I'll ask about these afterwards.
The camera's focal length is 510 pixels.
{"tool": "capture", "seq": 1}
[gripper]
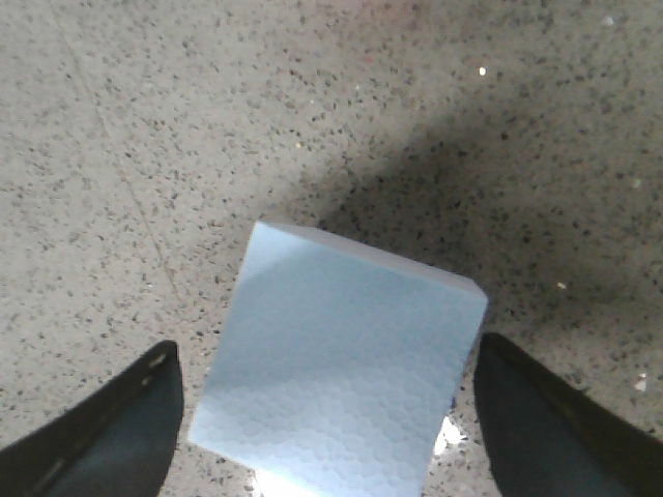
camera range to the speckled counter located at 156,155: 20.4 cm
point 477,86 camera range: 17.7 cm
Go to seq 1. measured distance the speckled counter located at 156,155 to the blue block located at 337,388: 12.7 cm
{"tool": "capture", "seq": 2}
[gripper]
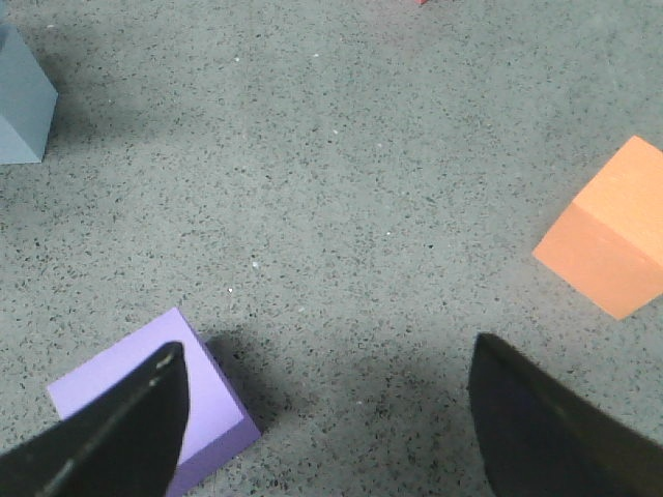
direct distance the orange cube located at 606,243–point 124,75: 33.4 cm
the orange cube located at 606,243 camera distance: 25.8 cm
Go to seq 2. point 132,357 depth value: 22.0 cm
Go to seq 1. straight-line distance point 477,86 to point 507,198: 4.0 cm
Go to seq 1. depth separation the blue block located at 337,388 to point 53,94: 9.2 cm
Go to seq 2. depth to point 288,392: 27.3 cm
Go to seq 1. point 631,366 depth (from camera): 16.4 cm
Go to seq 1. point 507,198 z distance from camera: 17.4 cm
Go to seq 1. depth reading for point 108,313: 20.7 cm
